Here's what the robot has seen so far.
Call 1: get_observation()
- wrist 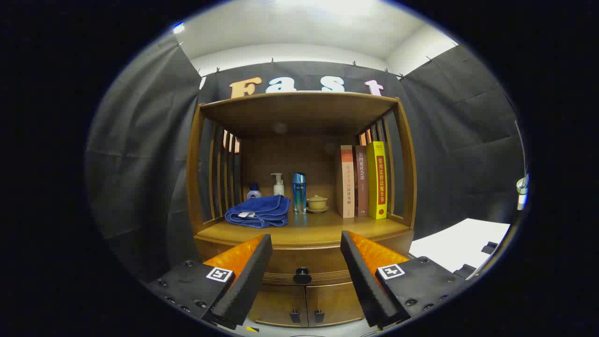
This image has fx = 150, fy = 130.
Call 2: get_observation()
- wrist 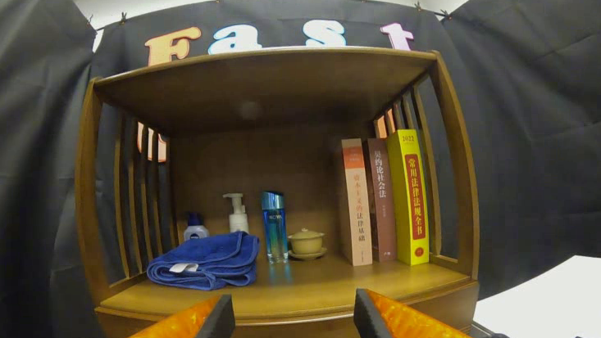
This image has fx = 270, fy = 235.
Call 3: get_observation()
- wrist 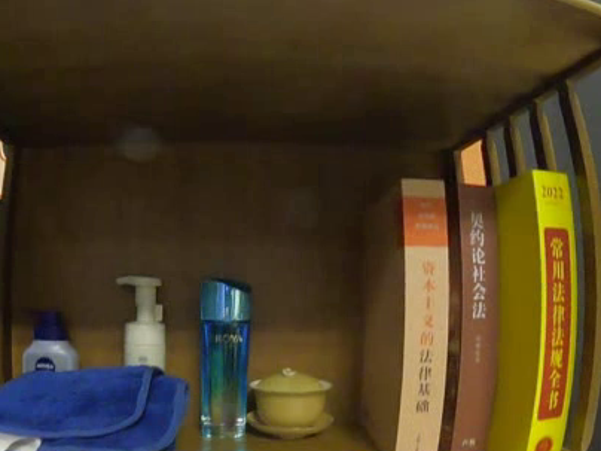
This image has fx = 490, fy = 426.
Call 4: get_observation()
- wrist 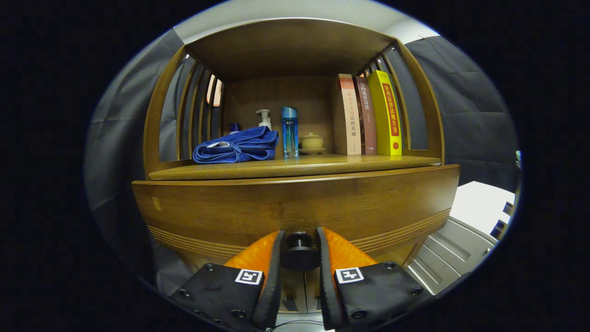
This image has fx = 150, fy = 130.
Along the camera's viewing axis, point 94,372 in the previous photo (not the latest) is 359 mm out.
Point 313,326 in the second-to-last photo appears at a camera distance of 557 mm.
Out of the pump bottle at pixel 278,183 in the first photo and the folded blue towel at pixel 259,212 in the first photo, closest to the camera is the folded blue towel.
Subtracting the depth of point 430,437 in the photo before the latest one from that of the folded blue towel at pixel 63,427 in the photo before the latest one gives -93 mm.
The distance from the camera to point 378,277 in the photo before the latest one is 496 mm.
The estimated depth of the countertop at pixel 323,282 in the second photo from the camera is 400 mm.
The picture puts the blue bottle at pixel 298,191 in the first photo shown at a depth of 614 mm.
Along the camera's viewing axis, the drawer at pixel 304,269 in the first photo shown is 283 mm out.
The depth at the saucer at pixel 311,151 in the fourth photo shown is 467 mm.
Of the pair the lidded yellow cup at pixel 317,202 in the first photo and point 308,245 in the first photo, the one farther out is the lidded yellow cup at pixel 317,202 in the first photo.
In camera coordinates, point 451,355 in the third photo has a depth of 405 mm.
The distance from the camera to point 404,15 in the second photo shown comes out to 1164 mm.
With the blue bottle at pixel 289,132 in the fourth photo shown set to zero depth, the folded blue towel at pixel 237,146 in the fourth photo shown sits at -202 mm.
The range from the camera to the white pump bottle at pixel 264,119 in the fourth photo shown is 490 mm.
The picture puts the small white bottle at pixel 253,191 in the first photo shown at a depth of 626 mm.
